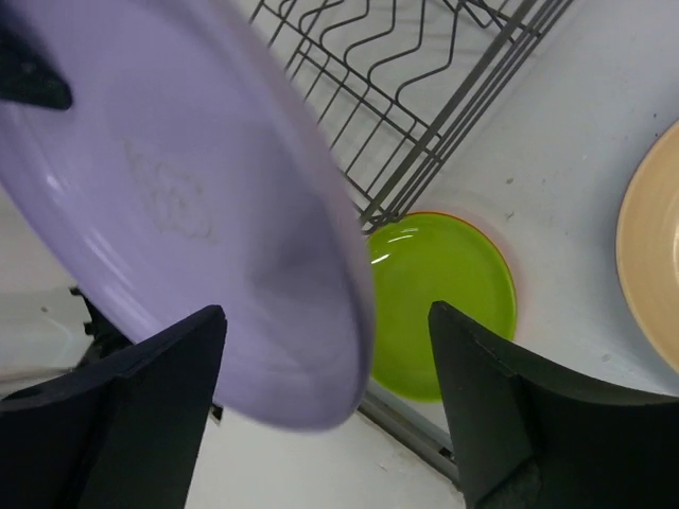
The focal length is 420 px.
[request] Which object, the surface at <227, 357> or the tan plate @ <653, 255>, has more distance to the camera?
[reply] tan plate @ <653, 255>
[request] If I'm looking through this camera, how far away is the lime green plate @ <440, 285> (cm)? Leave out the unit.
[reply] 34
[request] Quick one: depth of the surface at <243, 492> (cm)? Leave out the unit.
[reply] 47
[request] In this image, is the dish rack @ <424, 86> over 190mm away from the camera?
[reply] yep
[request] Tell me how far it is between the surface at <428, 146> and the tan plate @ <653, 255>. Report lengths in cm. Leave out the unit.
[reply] 18
